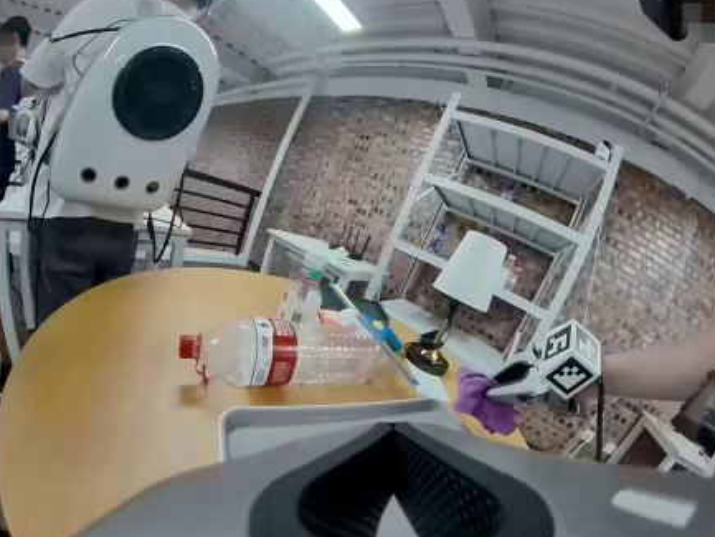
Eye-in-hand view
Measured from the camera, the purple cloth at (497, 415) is 16.2 in away.
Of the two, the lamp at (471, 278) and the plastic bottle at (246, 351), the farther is the lamp.
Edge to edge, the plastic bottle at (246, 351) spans 3.7 in.
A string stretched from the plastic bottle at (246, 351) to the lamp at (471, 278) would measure 19.8 in.
